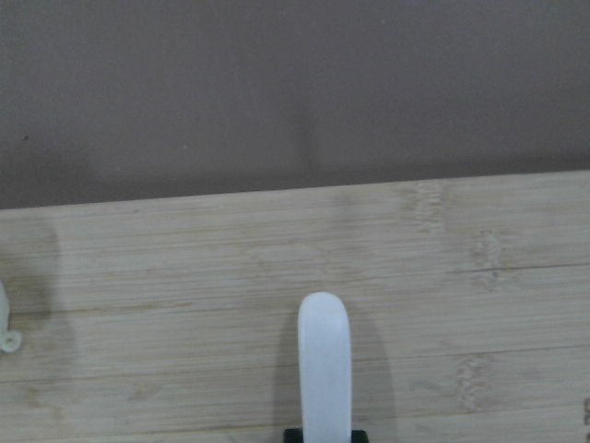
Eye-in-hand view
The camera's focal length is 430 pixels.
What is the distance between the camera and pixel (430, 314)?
Roughly 15.7 centimetres
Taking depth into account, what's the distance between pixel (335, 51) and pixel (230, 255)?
Roughly 8.8 centimetres
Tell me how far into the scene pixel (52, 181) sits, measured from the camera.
Roughly 16.9 centimetres
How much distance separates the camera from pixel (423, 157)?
Roughly 16.9 centimetres
